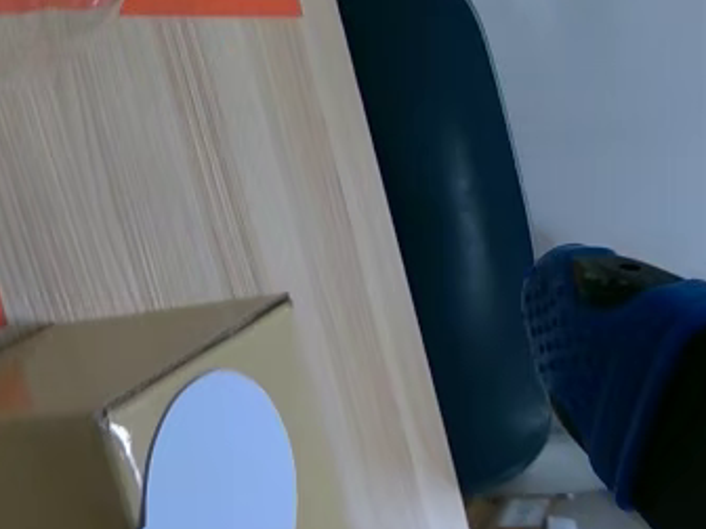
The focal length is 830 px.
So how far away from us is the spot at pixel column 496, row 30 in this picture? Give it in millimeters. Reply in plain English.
The camera is 1508 mm from the spot at pixel column 496, row 30.
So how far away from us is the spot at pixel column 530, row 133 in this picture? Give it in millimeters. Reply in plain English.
The camera is 1837 mm from the spot at pixel column 530, row 133.
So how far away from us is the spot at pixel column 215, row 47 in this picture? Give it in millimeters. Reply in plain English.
The camera is 447 mm from the spot at pixel column 215, row 47.
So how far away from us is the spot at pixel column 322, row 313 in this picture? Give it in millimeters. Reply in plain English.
The camera is 509 mm from the spot at pixel column 322, row 313.
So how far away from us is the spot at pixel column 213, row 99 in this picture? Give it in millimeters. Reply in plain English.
The camera is 437 mm from the spot at pixel column 213, row 99.
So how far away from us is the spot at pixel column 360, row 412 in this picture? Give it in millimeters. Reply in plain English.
The camera is 534 mm from the spot at pixel column 360, row 412.
